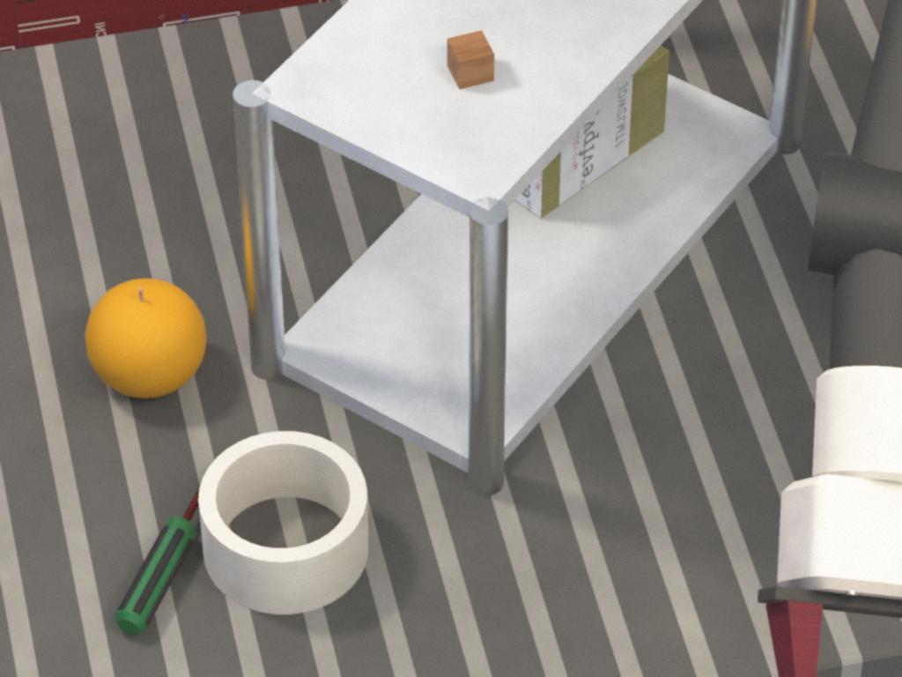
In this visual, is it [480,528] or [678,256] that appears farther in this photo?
[678,256]

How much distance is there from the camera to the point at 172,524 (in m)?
1.921

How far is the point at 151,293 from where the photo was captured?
6.484 feet

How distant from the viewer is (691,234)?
208.1 cm

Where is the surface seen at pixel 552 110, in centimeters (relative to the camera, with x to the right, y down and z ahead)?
(5.6, -12.5, 184.7)

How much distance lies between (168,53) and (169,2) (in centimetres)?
27.8

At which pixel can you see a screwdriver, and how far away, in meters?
(157, 572), 1.897 meters

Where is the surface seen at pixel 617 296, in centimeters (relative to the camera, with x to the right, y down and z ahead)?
(10.1, -2.5, 204.6)

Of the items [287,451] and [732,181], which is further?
[732,181]

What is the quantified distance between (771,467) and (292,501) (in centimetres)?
28.1

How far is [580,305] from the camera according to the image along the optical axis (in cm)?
204.1

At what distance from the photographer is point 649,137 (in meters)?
2.130

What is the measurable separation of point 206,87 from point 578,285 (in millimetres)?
301

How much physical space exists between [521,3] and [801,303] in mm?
288

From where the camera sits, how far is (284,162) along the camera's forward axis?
84.27 inches

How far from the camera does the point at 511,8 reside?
190.2cm

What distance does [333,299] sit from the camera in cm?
204.5
